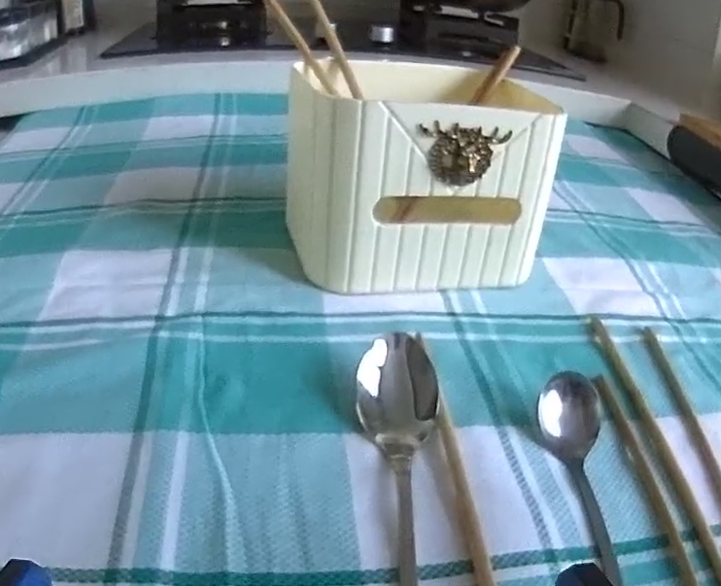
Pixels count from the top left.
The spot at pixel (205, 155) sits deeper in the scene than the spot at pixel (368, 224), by two hundred twenty-eight millimetres.
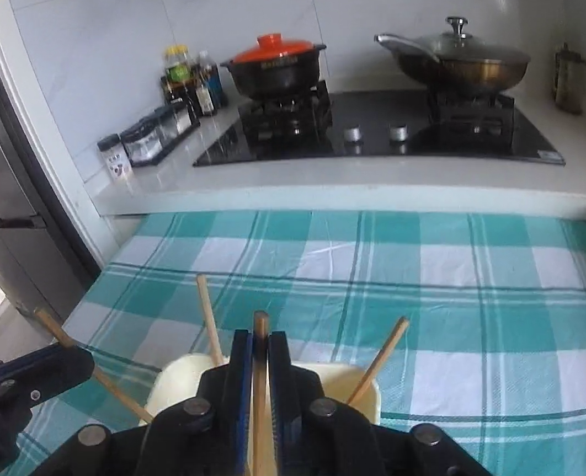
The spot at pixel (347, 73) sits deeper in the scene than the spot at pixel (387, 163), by three hundred eighty-five millimetres.
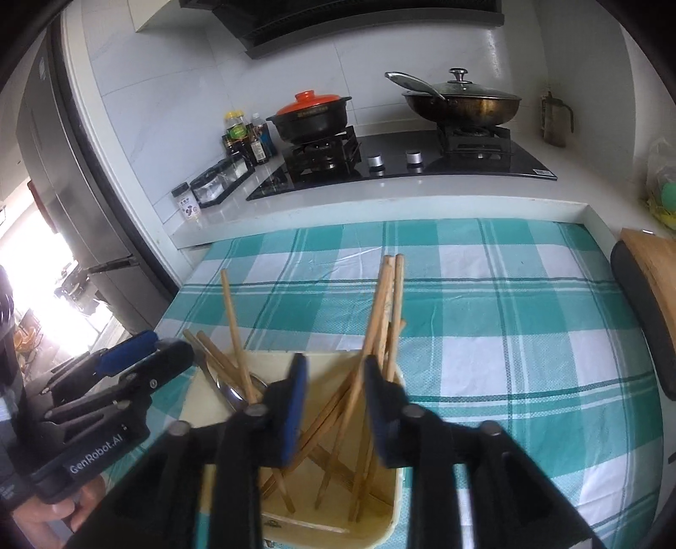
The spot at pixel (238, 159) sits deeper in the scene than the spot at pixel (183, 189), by one hundred seventy-five millimetres.
